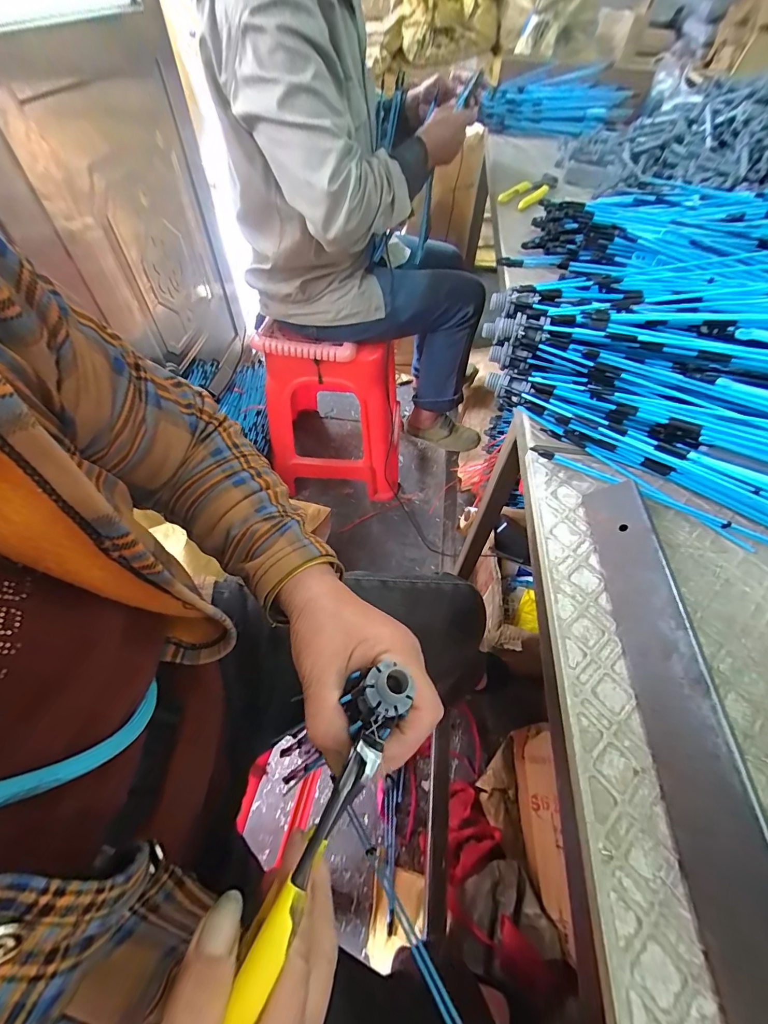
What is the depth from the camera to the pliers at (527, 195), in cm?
67.6
